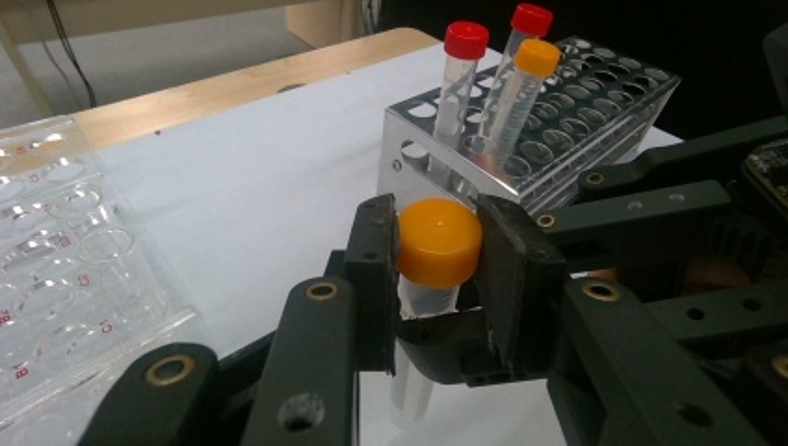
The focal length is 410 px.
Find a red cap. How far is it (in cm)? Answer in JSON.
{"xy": [467, 39], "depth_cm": 19.3}
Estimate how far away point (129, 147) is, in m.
0.311
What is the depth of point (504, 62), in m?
0.246
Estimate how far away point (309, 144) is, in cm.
34.1
